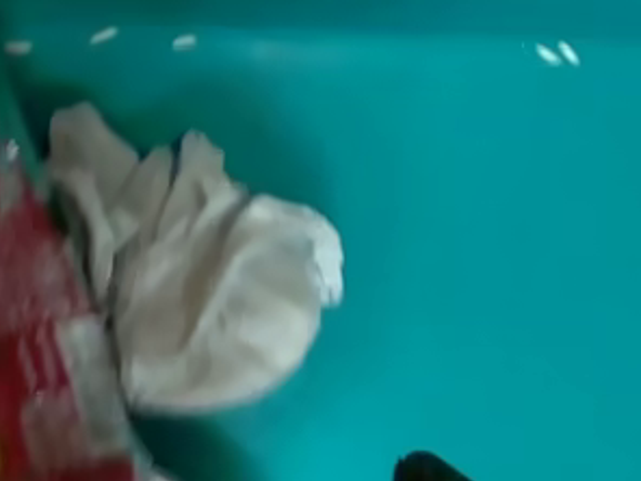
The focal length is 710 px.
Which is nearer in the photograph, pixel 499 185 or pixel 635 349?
pixel 499 185

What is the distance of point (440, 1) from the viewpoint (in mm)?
169

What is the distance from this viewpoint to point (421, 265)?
7.76 inches

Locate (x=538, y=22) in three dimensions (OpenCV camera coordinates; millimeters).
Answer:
(51, -53, 183)

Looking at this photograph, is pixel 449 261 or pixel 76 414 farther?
pixel 449 261

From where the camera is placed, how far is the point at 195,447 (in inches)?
7.76

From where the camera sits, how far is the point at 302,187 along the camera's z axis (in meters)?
0.184

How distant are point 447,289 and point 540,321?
0.029 meters

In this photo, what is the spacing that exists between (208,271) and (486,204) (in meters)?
0.082

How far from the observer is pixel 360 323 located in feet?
0.649

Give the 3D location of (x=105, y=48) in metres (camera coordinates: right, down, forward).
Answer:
(-0.052, -0.047, 0.164)

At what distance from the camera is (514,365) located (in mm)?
211

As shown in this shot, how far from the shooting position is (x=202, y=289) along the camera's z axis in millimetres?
152

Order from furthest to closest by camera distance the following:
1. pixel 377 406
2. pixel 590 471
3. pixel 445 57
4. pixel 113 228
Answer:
pixel 590 471 > pixel 377 406 > pixel 445 57 > pixel 113 228

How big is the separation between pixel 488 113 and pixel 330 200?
45 millimetres

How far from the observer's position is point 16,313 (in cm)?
14.4

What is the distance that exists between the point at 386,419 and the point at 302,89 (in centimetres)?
9.6

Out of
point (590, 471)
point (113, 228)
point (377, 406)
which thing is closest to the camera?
point (113, 228)

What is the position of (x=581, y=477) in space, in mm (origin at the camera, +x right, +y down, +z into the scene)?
(75, 70, 226)

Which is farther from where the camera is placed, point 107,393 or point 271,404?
point 271,404

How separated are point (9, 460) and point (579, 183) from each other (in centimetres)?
15.9

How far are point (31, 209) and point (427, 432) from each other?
5.14 inches

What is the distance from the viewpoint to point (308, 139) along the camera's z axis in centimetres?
18.1
